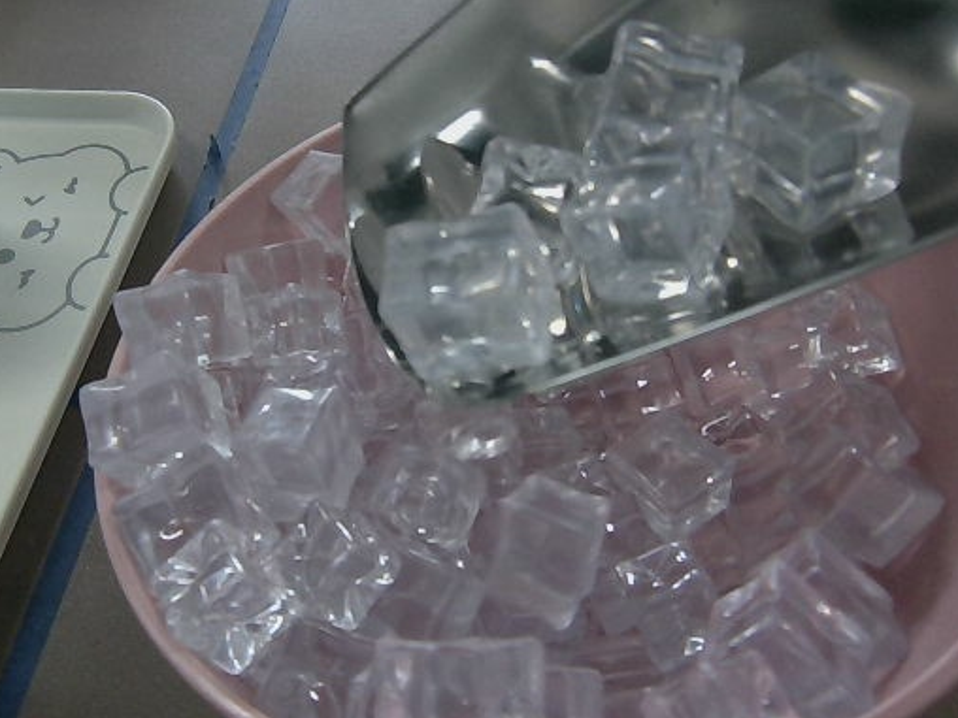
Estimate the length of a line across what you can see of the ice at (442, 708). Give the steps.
Physical size ~ 3.1 cm
Edges: (376, 708), (544, 708)
Apparent size = 544 - 376 = 168 px
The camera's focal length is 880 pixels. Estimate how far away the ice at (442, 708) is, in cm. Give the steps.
Distance from the camera = focal length * physical size / apparent size = 880 * 3.1 / 168 = 16.2 cm
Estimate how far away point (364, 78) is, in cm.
41.2
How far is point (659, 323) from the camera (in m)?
0.18
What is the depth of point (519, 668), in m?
0.16
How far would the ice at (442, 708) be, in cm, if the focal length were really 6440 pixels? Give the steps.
Distance from the camera = focal length * physical size / apparent size = 6440 * 3.1 / 168 = 118.8 cm
